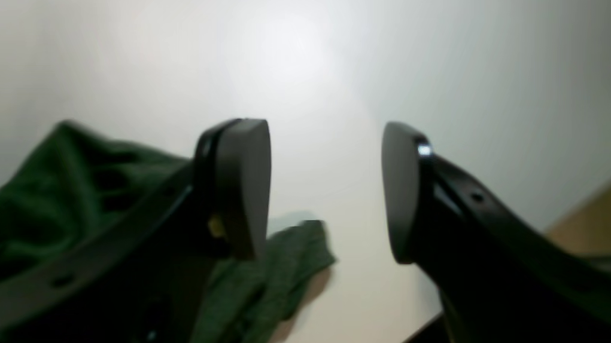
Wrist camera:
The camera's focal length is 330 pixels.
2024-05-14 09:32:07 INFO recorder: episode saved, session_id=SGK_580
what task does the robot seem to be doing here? Handling a piece of cloth
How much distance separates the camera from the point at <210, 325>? 205 millimetres
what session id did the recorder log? The logged session id is SGK_580.
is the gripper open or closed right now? Open
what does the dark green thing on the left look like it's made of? Fabric
